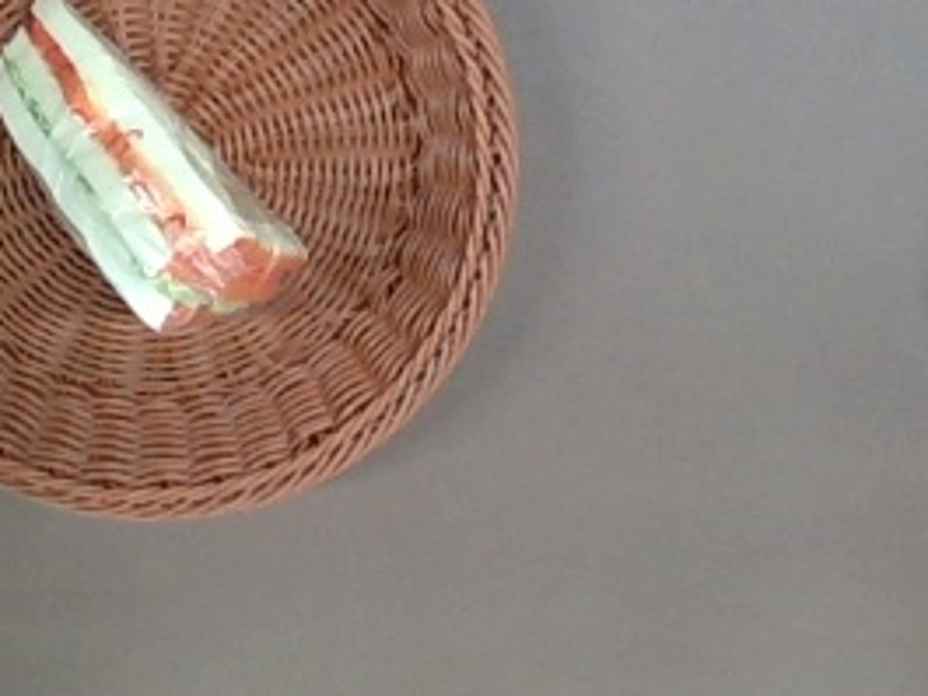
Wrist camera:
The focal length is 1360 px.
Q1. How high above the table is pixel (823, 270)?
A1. Around 0 centimeters.

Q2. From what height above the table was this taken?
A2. Around 58 centimeters.

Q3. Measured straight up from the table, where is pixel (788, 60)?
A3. Around 0 centimeters.

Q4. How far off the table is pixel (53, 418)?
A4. Around 4 centimeters.

